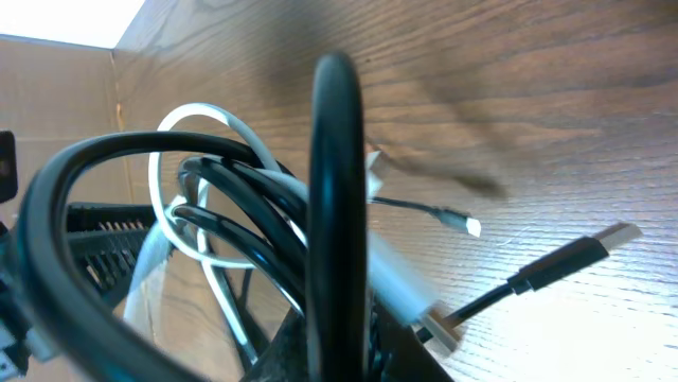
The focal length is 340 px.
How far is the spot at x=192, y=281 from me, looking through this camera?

Approx. 0.641 meters.

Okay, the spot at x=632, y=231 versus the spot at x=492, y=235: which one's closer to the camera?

The spot at x=632, y=231.

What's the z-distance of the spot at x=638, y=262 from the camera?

Approx. 0.174 meters.

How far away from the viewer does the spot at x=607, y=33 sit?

Approx. 0.171 meters.

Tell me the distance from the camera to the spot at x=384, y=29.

Approx. 0.267 meters.

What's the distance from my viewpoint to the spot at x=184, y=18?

Approx. 0.524 meters.

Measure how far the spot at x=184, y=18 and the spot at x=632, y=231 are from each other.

Approx. 0.591 meters.

